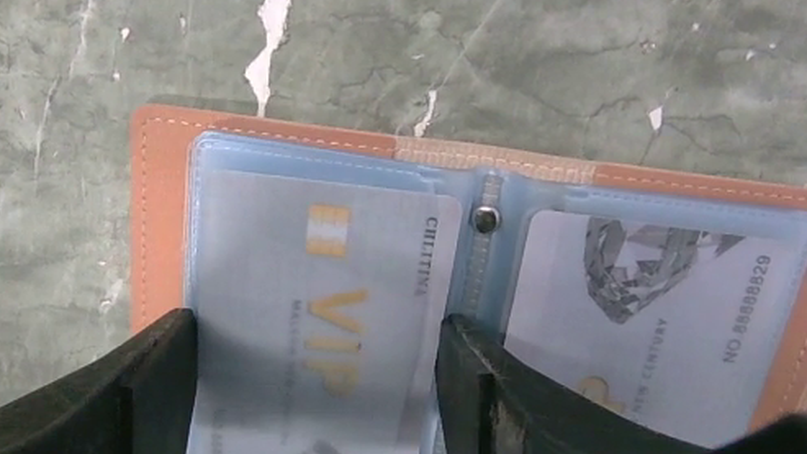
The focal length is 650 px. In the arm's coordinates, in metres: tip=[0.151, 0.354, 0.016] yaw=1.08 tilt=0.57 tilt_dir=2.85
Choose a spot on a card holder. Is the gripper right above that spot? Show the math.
Card holder: at (329, 258)
Where the gripper would land: (331, 322)
Error right in the image: about 0.001 m
Error up in the image: about 0.017 m
Image right, in the arm's axes = (cos(yaw), sin(yaw)) = (cos(1.08), sin(1.08)) = (0.471, 0.882)
Image up, in the arm's axes = (-sin(yaw), cos(yaw)) = (-0.882, 0.471)
Move = error right * image right + error up * image up = 0.001 * (0.471, 0.882) + 0.017 * (-0.882, 0.471) = (-0.015, 0.009) m
New position = tip + move = (0.151, 0.354) + (-0.015, 0.009) = (0.136, 0.363) m
Distance to move = sqrt((-0.015)^2 + 0.009^2) = 0.017 m
Lined up (within 0.02 m)? 0.017 < 0.02, so yes
